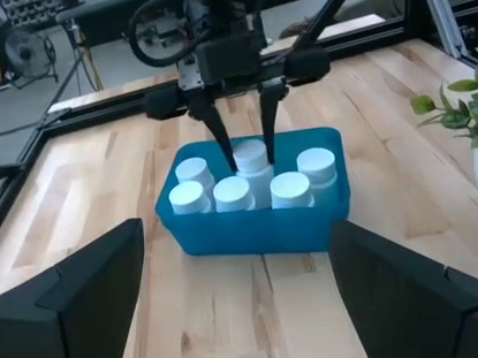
> does the teal-blue basket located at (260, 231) fall within 0.6 meters of gripper tips
Options: No | Yes
Yes
